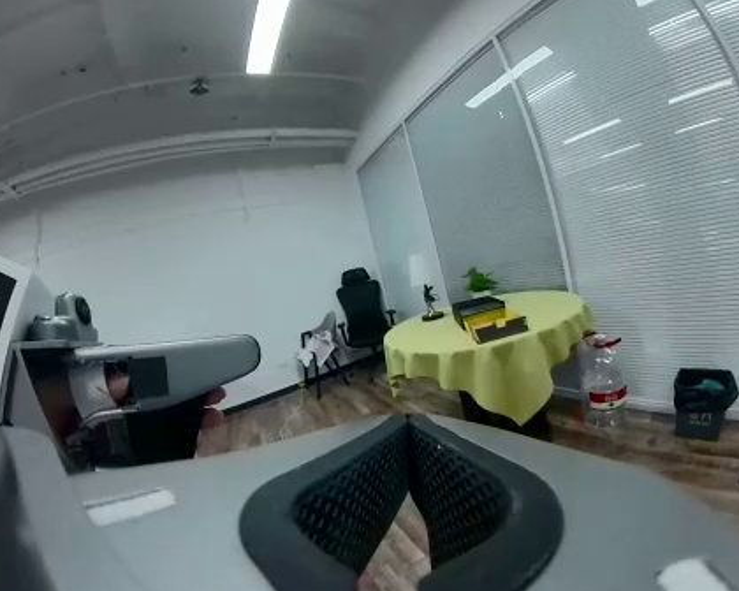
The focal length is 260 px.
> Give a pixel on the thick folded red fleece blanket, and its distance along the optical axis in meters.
not visible
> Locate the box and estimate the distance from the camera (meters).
490,329, 0.85 meters
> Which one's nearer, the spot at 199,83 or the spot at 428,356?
the spot at 428,356
